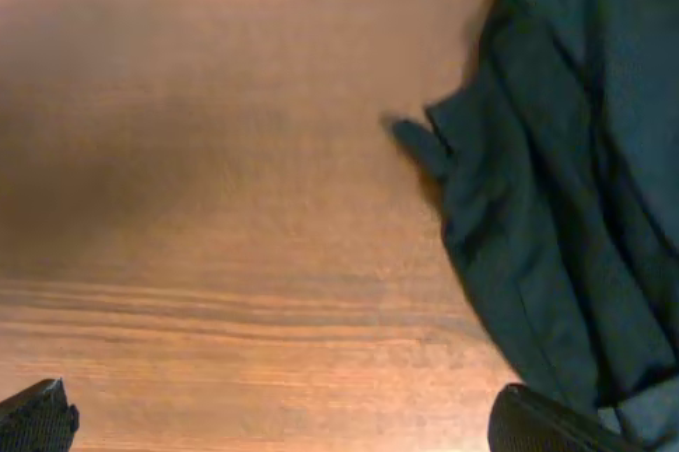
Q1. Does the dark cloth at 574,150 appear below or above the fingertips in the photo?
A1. above

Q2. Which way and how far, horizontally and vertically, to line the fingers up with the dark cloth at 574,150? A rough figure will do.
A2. 20 centimeters to the right, then 0 centimeters up

